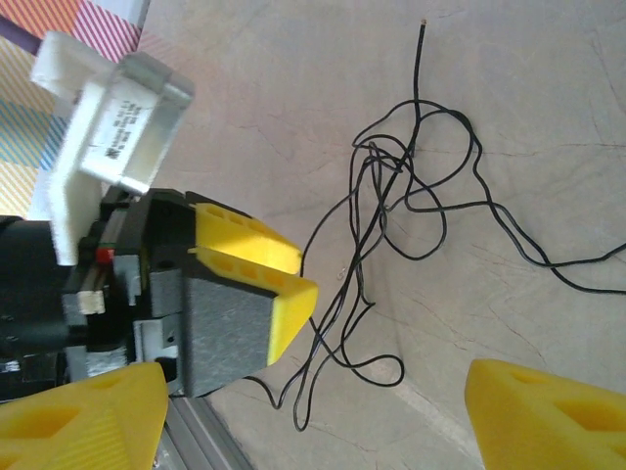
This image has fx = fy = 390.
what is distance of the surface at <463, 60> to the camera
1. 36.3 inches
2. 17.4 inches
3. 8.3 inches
3.
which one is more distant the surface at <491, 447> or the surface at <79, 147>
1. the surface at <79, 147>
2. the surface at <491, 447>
1.
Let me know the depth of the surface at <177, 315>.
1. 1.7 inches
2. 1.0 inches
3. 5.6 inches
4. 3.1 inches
3.
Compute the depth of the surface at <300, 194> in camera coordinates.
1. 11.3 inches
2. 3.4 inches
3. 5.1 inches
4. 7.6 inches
1.
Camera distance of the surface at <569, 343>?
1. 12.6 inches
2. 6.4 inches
2.
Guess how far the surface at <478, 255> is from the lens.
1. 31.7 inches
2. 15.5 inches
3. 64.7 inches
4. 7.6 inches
4.
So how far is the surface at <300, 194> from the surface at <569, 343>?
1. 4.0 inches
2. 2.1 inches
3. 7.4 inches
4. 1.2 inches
3.
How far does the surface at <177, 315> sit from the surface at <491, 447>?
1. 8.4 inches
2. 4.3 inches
2.
